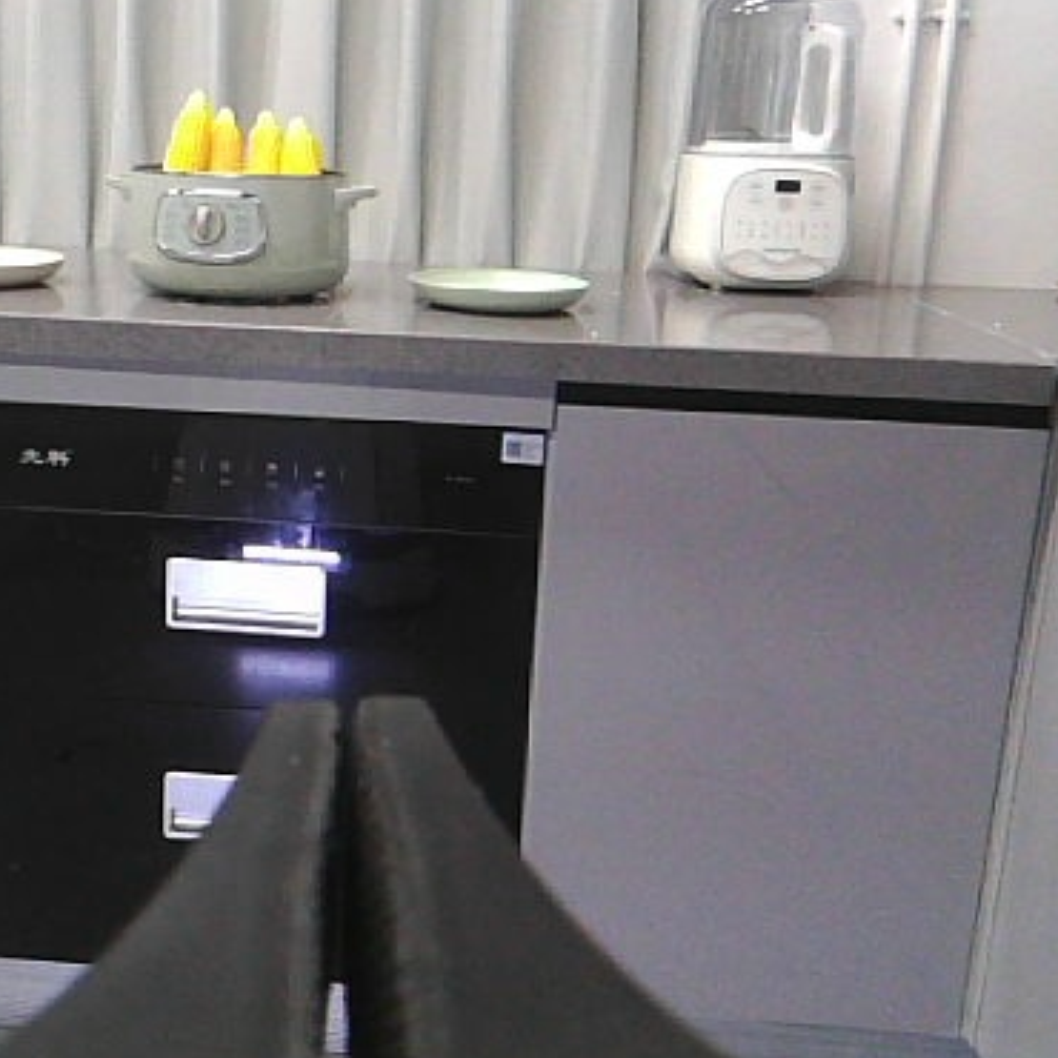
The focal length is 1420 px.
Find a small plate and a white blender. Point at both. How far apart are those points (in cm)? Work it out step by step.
Small plate: at (470, 287), depth ≈ 158.6 cm
White blender: at (767, 164), depth ≈ 170.3 cm
Difference in the image plane ≈ 39.7 cm
Depth difference = 170.3 − 158.6 = 11.7 cm
Straight-line distance = √(difference in the image plane² + depth difference²) = √(39.7² + 11.7²) = 41.4 cm
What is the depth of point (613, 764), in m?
1.46
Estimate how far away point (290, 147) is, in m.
1.61
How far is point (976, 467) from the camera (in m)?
1.35
